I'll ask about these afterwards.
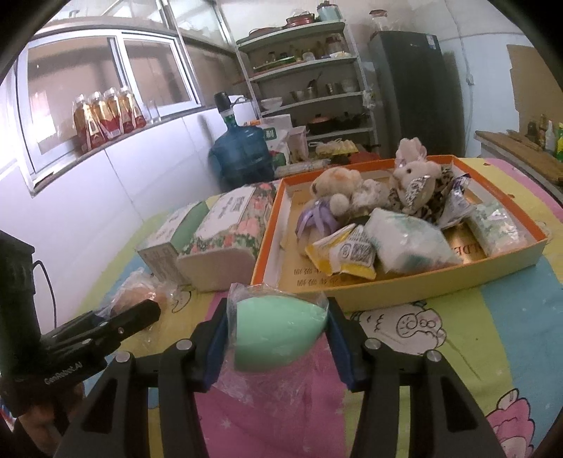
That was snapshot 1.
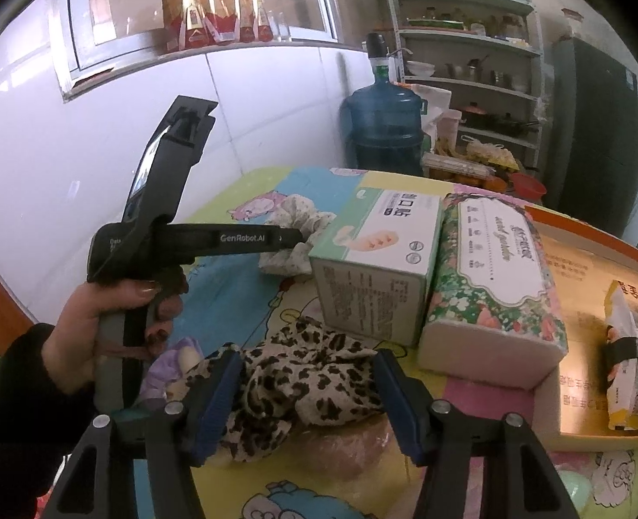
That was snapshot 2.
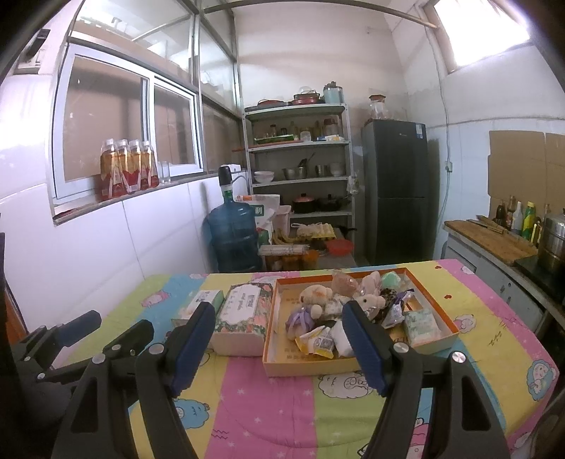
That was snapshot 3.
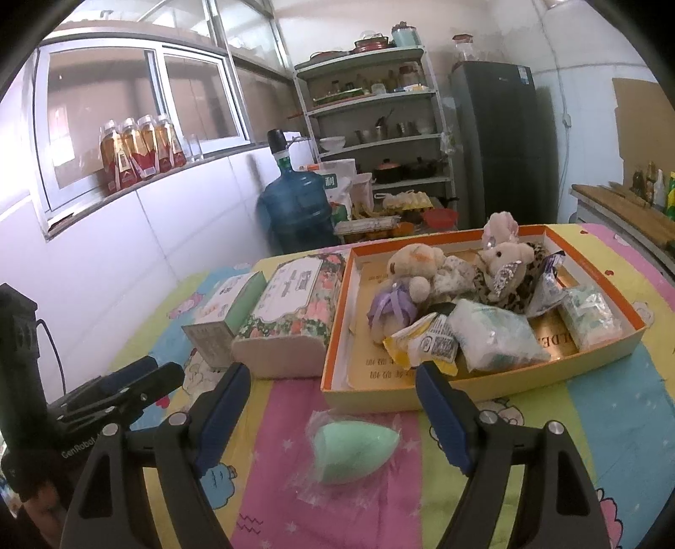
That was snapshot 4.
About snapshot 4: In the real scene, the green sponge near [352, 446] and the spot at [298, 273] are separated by 0.178 meters, point to point.
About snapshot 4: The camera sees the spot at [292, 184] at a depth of 0.931 meters.
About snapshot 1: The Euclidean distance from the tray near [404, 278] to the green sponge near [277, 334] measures 0.092 meters.
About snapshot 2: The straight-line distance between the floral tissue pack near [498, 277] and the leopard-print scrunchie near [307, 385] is 0.109 meters.
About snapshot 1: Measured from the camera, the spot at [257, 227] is 0.201 meters away.
